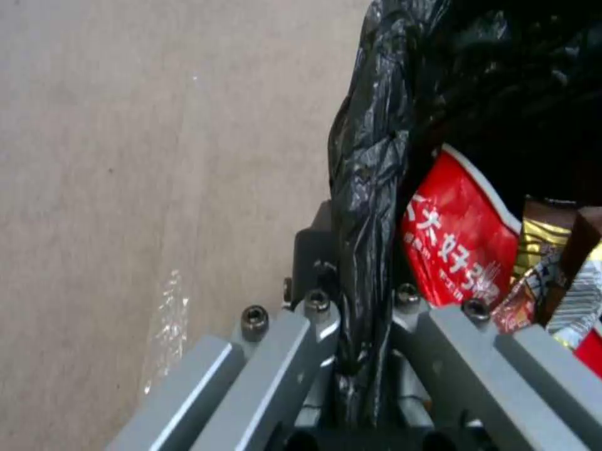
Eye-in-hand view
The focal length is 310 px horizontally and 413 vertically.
Query: How far does point (x=237, y=130) lie from the point of view of this shot?
Result: 50.0 cm.
Query: Does point (x=246, y=262) or point (x=138, y=150) sit farther from the camera?
Result: Point (x=138, y=150).
Query: Which is at a greater distance from the camera, point (x=68, y=76) or point (x=119, y=319)?
Result: Point (x=68, y=76).
Query: Is it point (x=327, y=77) or point (x=132, y=400) that's closer to the camera?
Result: Point (x=132, y=400).
